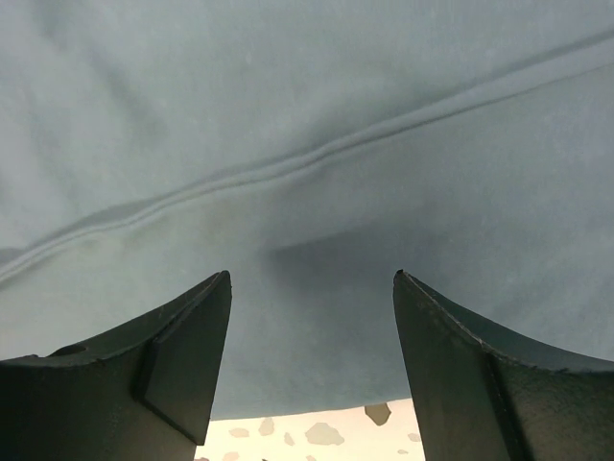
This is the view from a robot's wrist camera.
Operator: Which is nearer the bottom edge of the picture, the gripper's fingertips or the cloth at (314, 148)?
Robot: the gripper's fingertips
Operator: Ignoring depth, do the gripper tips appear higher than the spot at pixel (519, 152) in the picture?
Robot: no
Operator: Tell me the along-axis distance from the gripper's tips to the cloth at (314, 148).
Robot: 48 mm
